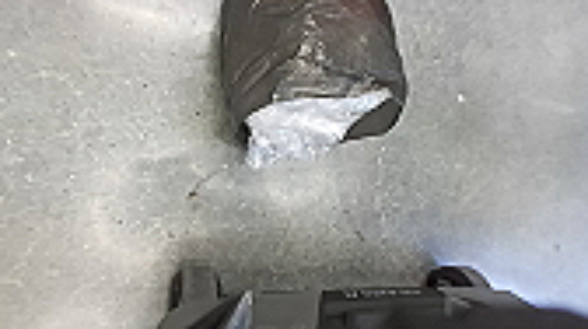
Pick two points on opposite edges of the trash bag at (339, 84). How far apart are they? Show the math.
Real size: about 26.2 cm
Edge pixels: (225, 84), (404, 84)
Size in pixels = 404 - 225 = 179 px
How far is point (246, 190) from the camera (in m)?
0.619
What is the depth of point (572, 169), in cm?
101.0
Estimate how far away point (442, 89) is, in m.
0.806
